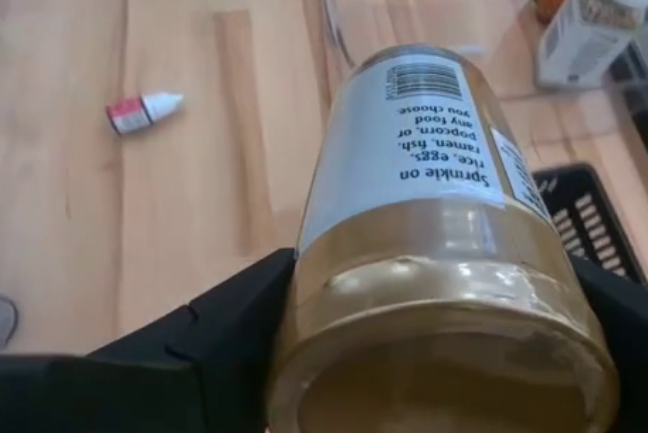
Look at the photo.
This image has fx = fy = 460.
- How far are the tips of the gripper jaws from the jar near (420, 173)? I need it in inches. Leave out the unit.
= 1.4
